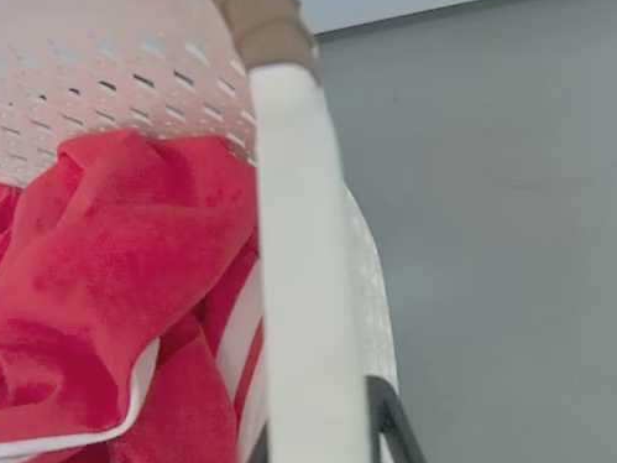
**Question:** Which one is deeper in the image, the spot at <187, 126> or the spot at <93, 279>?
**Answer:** The spot at <187, 126>

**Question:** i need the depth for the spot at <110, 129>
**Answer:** Approximately 201 mm

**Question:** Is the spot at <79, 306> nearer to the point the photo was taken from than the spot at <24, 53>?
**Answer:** Yes

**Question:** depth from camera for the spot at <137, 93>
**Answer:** Approximately 188 mm

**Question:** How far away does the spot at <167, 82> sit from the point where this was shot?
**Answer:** Approximately 181 mm

